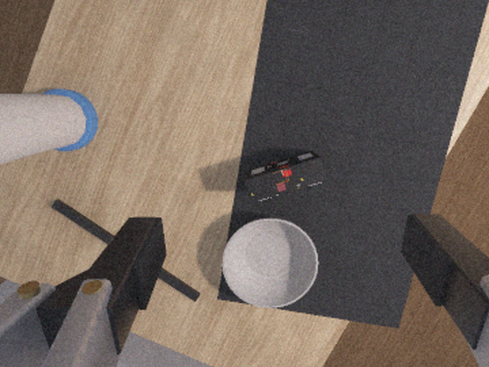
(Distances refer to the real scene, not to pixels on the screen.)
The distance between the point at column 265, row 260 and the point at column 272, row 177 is 163 mm.
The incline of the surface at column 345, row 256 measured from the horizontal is 0 deg.
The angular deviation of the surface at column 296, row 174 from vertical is 90 deg.
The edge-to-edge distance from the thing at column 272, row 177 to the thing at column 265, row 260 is 34 mm.
